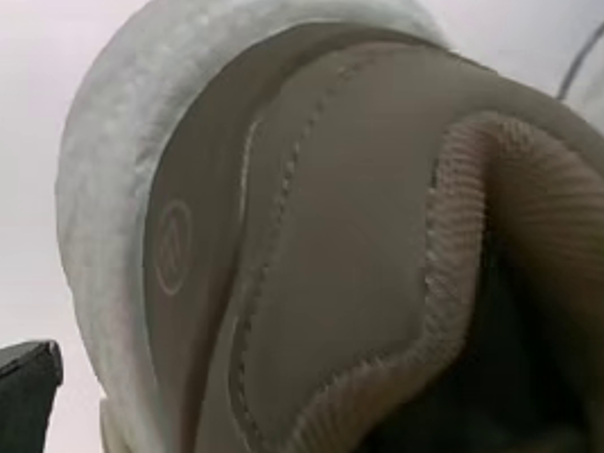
What's the range from the camera to the surface at x=188, y=347? I need it in centimeters. Answer: 12.0 cm.
What's the range from the camera to the surface at x=406, y=12? I need it in centimeters. Answer: 16.6 cm.
What's the range from the camera to the surface at x=433, y=193? I need it in centimeters. Answer: 9.7 cm.
What's the range from the camera to the surface at x=487, y=132? I need it in centimeters. Answer: 10.0 cm.
What's the range from the camera to the surface at x=263, y=381? I need it in centimeters. Answer: 10.5 cm.
